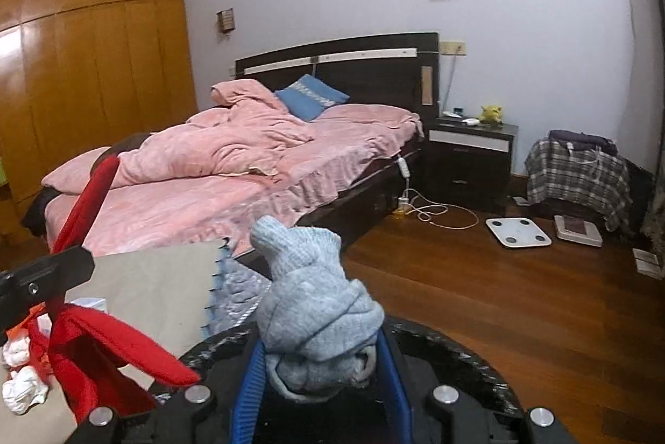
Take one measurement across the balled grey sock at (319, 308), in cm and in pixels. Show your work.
Real size ≈ 6.4 cm
Edge pixels: (315, 227), (324, 400)
Size in pixels = sqrt((324 - 315)^2 + (400 - 227)^2) = 173 px
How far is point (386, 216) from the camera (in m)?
1.73
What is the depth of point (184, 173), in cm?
114.4
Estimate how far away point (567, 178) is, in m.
1.36
